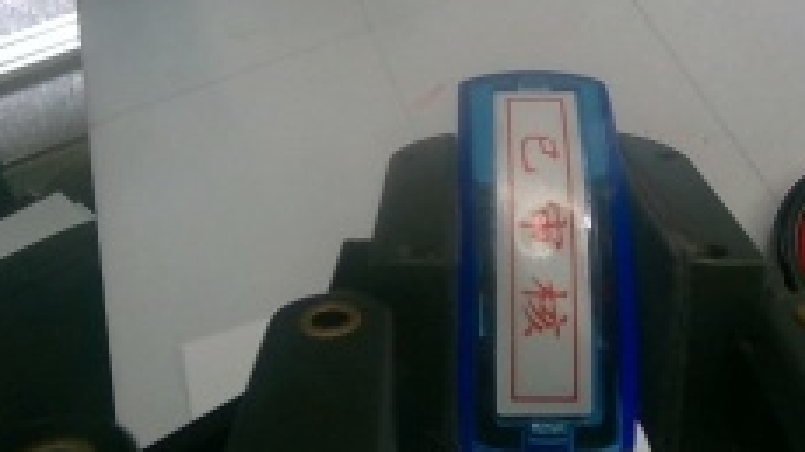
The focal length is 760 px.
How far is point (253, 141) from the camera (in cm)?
26.0
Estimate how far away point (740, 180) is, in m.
0.231
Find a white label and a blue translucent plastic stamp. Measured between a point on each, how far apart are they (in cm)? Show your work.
White label: pixel (544, 320), depth: about 8.5 cm
Blue translucent plastic stamp: pixel (544, 218), depth: about 8.9 cm
Offset in the image plane: about 1.1 cm
Depth offset = 8.9 - 8.5 = 0.4 cm
Total distance = sqrt(offset in the image plane^2 + depth offset^2) = sqrt(1.1^2 + 0.4^2) = 1.2 cm
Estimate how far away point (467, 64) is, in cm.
26.8
